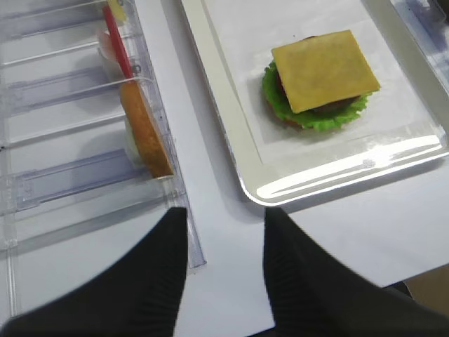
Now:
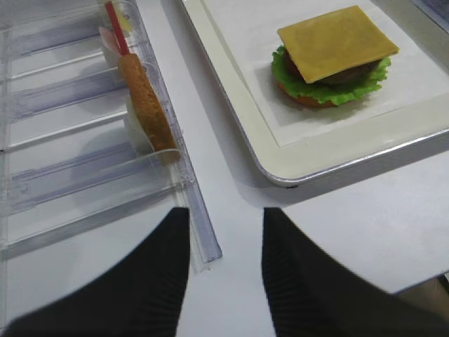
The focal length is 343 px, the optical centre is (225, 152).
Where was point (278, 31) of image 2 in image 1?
[272, 50]
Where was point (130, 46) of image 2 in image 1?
[124, 39]
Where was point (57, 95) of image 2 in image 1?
[53, 89]
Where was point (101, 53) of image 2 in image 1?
[94, 44]
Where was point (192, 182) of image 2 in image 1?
[182, 194]
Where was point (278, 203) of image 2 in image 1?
[258, 218]
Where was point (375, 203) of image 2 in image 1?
[338, 224]
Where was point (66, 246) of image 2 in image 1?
[70, 246]
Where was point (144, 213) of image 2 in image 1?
[139, 219]
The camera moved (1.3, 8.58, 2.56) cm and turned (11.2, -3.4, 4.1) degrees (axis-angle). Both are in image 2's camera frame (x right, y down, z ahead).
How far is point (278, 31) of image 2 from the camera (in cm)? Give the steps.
Same point in image 1: (272, 50)
Lens distortion: small
Corrected for the turn = (272, 50) rotated by (-11.2, 3.4, -4.1) degrees = (286, 116)
Parallax in y = 116 - 31 = 85 px
Pixels from centre = 116 - 152 = -36 px
Depth = (focal length * move down - pixels from centre * move ahead) / parallax = (343 * 8.58 - (-36) * 2.56) / 85 = (2942.94 - (-92.16)) / 85 = 3035.1 / 85 = 35.7 cm
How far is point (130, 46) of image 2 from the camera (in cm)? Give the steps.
Same point in image 1: (124, 39)
Lens distortion: small
Corrected for the turn = (124, 39) rotated by (-11.2, 3.4, -4.1) degrees = (144, 117)
Parallax in y = 117 - 46 = 71 px
Pixels from centre = 117 - 152 = -35 px
Depth = (focal length * move down - pixels from centre * move ahead) / parallax = (343 * 8.58 - (-35) * 2.56) / 71 = (2942.94 - (-89.6)) / 71 = 3032.54 / 71 = 42.7 cm
